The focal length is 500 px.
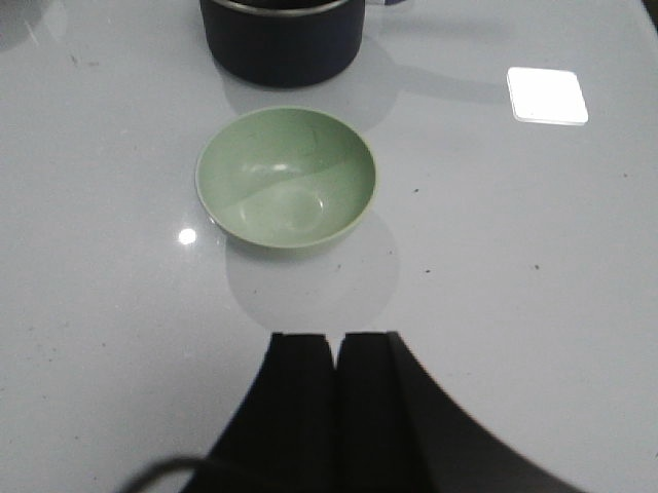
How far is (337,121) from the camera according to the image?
420mm

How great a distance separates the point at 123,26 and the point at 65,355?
37.2 centimetres

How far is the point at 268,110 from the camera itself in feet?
1.40

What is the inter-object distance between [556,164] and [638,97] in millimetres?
152

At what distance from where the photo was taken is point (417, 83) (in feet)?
1.76

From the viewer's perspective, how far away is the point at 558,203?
18.13 inches

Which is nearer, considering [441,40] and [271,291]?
[271,291]

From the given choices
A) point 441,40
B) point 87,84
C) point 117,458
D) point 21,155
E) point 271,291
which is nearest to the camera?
point 117,458

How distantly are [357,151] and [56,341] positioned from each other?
26.6cm

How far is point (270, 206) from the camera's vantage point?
1.425 ft

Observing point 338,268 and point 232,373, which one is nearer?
point 232,373

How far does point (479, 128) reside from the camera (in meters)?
0.51

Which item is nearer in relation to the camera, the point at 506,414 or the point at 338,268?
the point at 506,414

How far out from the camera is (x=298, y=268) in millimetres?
409

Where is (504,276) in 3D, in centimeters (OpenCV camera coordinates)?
(14.6, 3.4, 41.6)

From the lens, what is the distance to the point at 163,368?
359 mm

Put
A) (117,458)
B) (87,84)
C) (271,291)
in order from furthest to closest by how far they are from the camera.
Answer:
(87,84) → (271,291) → (117,458)

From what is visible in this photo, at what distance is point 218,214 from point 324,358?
31.5cm

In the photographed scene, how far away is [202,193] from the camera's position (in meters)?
0.37

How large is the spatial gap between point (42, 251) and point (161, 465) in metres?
0.20

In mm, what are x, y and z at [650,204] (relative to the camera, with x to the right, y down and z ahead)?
(296, -27, 465)

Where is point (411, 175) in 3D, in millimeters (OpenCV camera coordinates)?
(80, -55, 468)

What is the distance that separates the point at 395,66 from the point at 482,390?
350 mm
